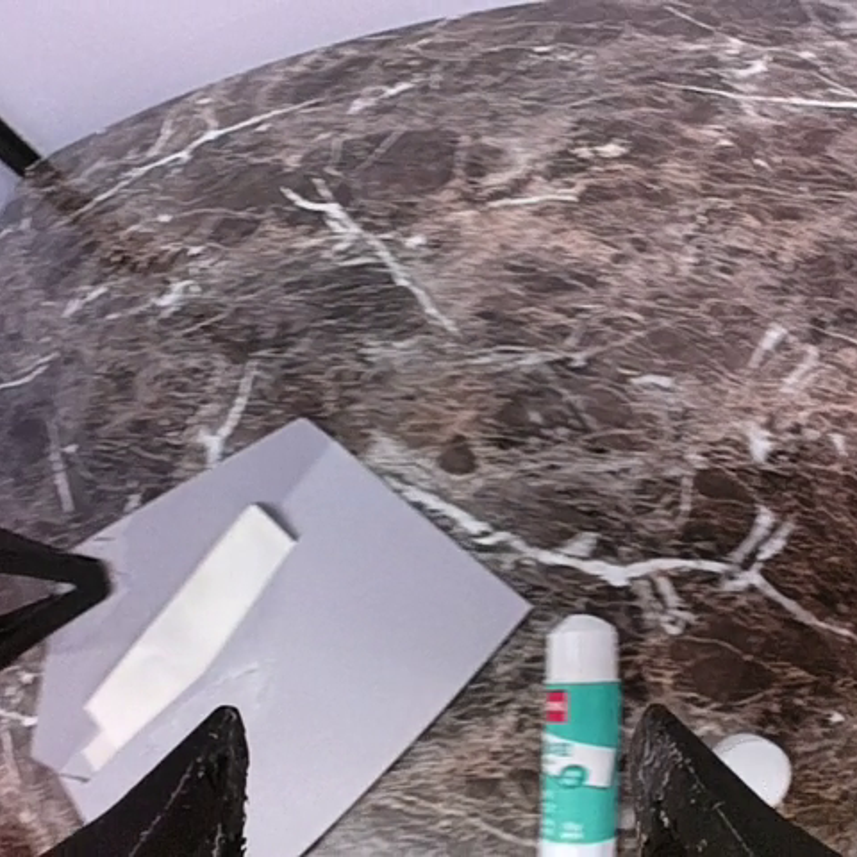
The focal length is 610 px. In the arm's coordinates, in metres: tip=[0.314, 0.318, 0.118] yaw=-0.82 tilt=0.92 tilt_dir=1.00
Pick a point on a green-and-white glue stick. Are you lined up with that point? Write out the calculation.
Green-and-white glue stick: at (582, 677)
Where the gripper would land if it went straight down: (541, 716)
Error right in the picture: about 0.017 m
Error up in the picture: about 0.012 m
Picture right, in the arm's axes = (cos(yaw), sin(yaw)) = (cos(-0.82), sin(-0.82)) = (0.682, -0.731)
Picture up, in the arm's axes = (-sin(yaw), cos(yaw)) = (0.731, 0.682)
Move = error right * picture right + error up * picture up = 0.017 * (0.682, -0.731) + 0.012 * (0.731, 0.682) = (0.020, -0.004) m
New position = tip + move = (0.314, 0.318) + (0.020, -0.004) = (0.334, 0.314) m
Distance to move = sqrt(0.020^2 + (-0.004)^2) = 0.02040 m
Lined up (within 0.02 m)? 0.02040 >= 0.02, so no
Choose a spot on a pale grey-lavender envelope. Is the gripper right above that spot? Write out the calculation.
Pale grey-lavender envelope: at (379, 616)
Where the gripper would land if it went straight down: (541, 716)
Error right in the picture: about -0.059 m
Error up in the picture: about 0.038 m
Picture right, in the arm's axes = (cos(yaw), sin(yaw)) = (cos(-0.82), sin(-0.82)) = (0.682, -0.731)
Picture up, in the arm's axes = (-sin(yaw), cos(yaw)) = (0.731, 0.682)
Move = error right * picture right + error up * picture up = -0.059 * (0.682, -0.731) + 0.038 * (0.731, 0.682) = (-0.012, 0.069) m
New position = tip + move = (0.314, 0.318) + (-0.012, 0.069) = (0.302, 0.387) m
Distance to move = sqrt((-0.012)^2 + 0.069^2) = 0.070 m
Lined up (within 0.02 m)? 0.070 >= 0.02, so no
